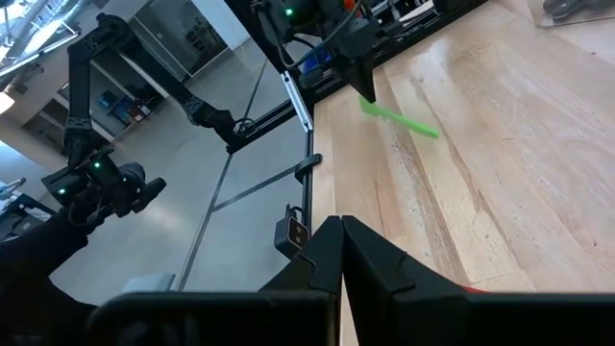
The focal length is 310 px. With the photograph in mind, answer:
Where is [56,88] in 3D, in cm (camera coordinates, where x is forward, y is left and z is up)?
(498.0, 410.9, 139.7)

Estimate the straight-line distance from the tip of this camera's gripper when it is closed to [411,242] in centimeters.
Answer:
28.1

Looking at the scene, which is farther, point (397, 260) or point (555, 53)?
point (555, 53)

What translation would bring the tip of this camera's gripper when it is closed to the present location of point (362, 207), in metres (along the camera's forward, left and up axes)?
(0.335, -0.067, -0.028)

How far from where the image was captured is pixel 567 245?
26.9 centimetres

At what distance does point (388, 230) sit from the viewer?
0.39 meters

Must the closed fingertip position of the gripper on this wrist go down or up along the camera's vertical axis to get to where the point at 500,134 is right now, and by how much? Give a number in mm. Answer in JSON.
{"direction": "up", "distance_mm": 70}

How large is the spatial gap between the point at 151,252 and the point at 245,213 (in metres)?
1.13

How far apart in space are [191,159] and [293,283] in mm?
4024

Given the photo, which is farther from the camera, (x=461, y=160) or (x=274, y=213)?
(x=274, y=213)

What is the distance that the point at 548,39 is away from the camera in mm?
443

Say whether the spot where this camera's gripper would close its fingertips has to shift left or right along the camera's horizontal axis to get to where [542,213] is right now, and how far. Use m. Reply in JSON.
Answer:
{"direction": "right", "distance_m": 0.216}

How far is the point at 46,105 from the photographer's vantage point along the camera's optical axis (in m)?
5.00

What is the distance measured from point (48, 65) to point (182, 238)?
441.8 centimetres

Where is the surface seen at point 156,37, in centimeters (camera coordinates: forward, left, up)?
(512.3, 254.6, 228.2)

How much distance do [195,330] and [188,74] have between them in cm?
610.3

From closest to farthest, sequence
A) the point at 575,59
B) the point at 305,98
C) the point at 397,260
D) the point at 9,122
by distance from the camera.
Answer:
the point at 397,260 < the point at 575,59 < the point at 305,98 < the point at 9,122

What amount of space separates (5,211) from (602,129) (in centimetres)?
578.6

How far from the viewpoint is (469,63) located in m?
0.52

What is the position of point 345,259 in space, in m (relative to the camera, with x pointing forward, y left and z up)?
(0.087, -0.010, -0.024)

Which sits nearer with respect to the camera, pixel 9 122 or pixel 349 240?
pixel 349 240

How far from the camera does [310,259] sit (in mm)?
71

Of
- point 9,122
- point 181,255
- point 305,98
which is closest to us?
point 305,98

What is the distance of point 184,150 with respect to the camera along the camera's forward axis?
423.2 cm

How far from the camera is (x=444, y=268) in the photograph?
319 mm

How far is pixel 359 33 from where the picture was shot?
0.44 m

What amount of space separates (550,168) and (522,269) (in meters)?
0.12
